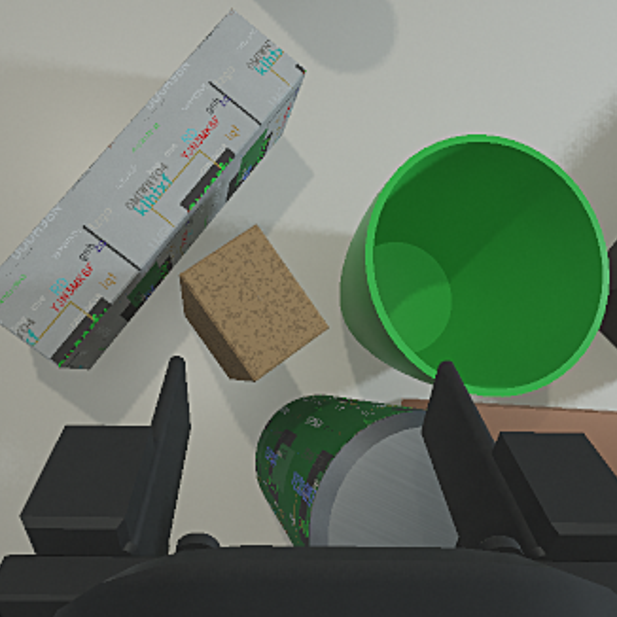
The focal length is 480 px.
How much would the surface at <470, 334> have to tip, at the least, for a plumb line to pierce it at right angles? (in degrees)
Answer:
Around 75 degrees.
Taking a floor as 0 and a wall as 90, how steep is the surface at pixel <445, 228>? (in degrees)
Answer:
Around 75 degrees.
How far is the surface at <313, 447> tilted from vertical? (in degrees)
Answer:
Around 0 degrees.
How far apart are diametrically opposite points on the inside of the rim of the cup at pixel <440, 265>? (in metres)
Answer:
Around 0.094 m.
